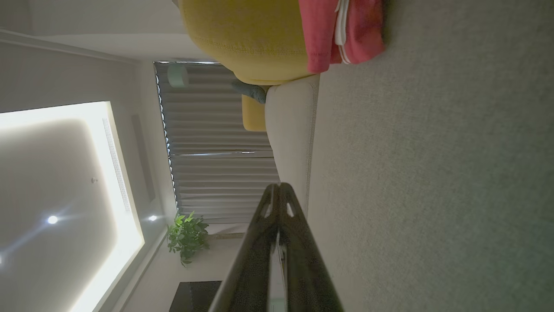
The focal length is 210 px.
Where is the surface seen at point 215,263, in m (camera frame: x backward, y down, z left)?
(-3.359, 1.433, 0.984)

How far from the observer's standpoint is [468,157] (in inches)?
4.44

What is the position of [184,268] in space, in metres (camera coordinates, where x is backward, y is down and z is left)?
(-3.285, 1.475, 1.451)

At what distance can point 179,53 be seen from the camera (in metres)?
2.561

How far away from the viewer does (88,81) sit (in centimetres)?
238.8

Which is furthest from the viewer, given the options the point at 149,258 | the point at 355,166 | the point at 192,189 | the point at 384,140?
the point at 192,189

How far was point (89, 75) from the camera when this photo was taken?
7.866ft

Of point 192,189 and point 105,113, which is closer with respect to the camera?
point 105,113

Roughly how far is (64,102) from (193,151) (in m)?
1.989

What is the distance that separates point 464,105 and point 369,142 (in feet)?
0.291

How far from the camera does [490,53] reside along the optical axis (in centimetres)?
9.9

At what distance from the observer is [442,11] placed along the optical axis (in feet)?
0.401

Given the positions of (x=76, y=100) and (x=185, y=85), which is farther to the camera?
(x=185, y=85)

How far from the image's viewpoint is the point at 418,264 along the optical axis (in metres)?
0.148

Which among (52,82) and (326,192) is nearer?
(326,192)

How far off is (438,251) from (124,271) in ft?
12.688

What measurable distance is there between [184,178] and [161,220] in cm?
106.5

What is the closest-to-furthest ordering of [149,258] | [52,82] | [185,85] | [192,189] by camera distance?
[52,82] < [185,85] < [149,258] < [192,189]

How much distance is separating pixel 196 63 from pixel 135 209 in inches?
100.62

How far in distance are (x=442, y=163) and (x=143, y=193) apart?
171.12 inches

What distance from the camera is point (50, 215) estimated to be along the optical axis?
2.089m

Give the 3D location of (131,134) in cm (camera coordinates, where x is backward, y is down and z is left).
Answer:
(-329.9, -60.4, 229.0)

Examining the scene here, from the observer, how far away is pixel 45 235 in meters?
2.018
